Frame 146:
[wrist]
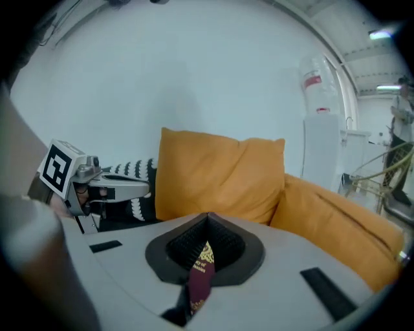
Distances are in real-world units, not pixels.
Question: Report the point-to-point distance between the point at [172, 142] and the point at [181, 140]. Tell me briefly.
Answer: Best guess: 1.5 in.

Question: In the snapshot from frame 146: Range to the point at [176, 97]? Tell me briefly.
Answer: Roughly 16.7 in from the viewpoint.

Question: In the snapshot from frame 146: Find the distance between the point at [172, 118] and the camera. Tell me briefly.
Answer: Roughly 17.6 in.

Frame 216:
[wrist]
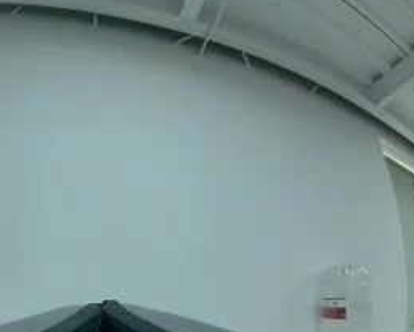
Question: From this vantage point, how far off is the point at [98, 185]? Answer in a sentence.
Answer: The point at [98, 185] sits about 36.7 in away.

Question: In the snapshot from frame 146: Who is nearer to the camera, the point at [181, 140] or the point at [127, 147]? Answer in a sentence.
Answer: That would be the point at [181, 140].

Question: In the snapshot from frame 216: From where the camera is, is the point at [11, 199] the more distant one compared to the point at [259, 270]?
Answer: no

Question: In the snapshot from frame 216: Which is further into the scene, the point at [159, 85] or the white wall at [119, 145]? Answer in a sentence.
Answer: The point at [159, 85], it's more distant.

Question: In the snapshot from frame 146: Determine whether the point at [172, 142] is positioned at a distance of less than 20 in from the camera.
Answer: yes

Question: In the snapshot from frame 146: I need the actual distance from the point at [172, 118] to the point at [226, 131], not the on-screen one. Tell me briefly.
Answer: Approximately 11.2 in.

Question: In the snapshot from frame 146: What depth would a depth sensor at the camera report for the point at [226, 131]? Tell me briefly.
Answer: About 19.6 in.

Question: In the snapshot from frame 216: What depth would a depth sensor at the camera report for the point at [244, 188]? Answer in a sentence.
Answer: I'd say 51.2 in.

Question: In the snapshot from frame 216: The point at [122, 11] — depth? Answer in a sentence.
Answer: It's roughly 49.7 in from the lens.

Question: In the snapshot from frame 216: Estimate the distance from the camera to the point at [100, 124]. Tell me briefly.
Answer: 41.4 in from the camera.

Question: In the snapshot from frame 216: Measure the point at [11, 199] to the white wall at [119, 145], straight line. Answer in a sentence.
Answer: It's about 21.1 in.

